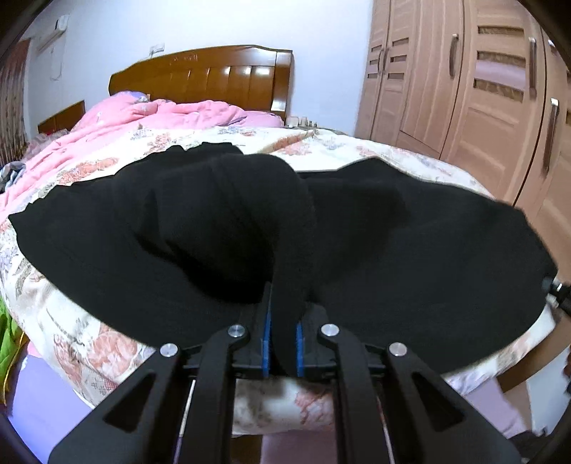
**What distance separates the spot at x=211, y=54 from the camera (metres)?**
1.279 m

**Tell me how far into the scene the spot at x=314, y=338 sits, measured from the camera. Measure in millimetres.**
79 mm

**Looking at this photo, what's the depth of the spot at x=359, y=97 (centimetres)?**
155.1 cm

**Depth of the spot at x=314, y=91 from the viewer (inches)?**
61.5 in

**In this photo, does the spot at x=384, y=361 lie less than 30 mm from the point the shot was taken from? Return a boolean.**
False

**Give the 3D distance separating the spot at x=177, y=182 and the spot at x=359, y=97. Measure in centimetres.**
195.3 cm

